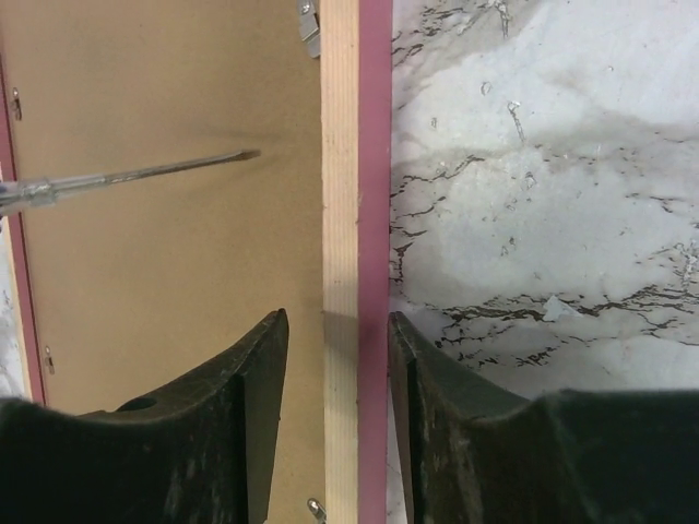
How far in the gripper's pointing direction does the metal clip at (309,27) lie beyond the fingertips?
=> Looks like 79 mm.
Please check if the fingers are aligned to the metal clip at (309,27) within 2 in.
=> No
